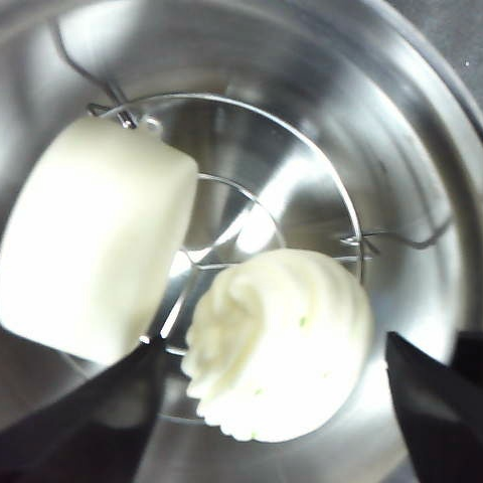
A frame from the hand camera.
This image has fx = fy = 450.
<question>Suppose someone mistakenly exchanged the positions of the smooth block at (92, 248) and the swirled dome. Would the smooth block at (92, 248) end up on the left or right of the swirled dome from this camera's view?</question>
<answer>right</answer>
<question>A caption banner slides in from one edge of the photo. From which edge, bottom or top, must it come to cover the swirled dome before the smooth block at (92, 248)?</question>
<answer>bottom</answer>
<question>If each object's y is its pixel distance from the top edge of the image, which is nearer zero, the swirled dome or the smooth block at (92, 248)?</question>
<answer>the smooth block</answer>
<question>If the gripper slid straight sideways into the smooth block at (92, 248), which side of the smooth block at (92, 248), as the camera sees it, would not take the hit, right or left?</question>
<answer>left</answer>
